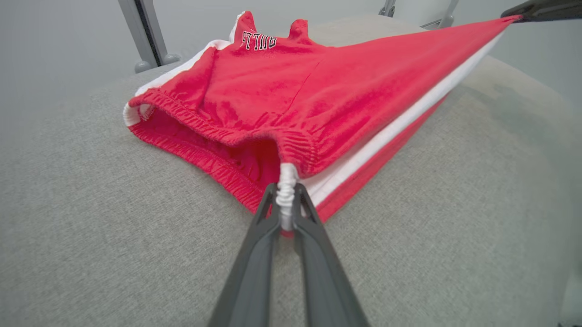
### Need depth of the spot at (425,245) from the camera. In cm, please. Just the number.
15.8

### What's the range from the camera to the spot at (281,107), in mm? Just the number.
199

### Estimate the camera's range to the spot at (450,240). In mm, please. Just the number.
163

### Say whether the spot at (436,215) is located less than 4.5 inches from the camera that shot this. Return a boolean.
false

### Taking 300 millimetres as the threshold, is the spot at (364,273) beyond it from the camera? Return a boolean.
false

